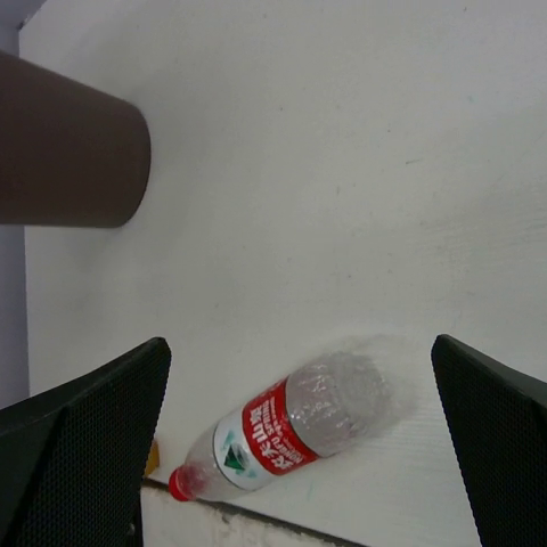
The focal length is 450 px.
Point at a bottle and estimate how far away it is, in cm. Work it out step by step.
Position in the image: (333, 403)
Edge pixels: (259, 394), (299, 467)
Span in pixels = √((299 − 259)² + (467 − 394)²) = 83 px
Physical span ≈ 5.7 cm
Distance from the camera = focal length × physical span ÷ span in pixels = 450 × 5.7 ÷ 83 = 30.9 cm
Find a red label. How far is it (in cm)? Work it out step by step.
Position in the image: (275, 443)
Edge pixels: (260, 394), (290, 469)
Span in pixels = √((290 − 260)² + (469 − 394)²) = 81 px
Physical span ≈ 5.6 cm
Distance from the camera = focal length × physical span ÷ span in pixels = 450 × 5.6 ÷ 81 = 31.1 cm
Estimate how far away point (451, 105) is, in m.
0.29
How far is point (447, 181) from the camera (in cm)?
29.2
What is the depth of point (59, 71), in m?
0.67
